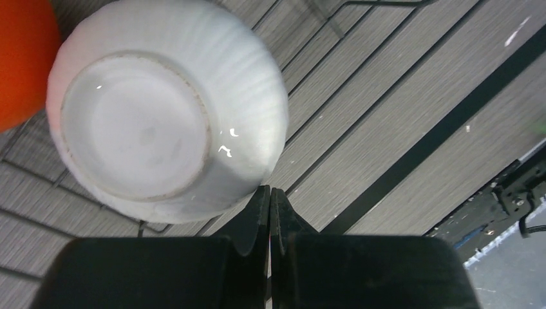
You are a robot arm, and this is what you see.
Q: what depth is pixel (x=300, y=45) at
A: Approx. 7.6 in.
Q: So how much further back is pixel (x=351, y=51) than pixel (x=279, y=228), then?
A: Approx. 4.8 in.
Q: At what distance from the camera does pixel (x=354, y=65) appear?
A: Approx. 8.3 in.
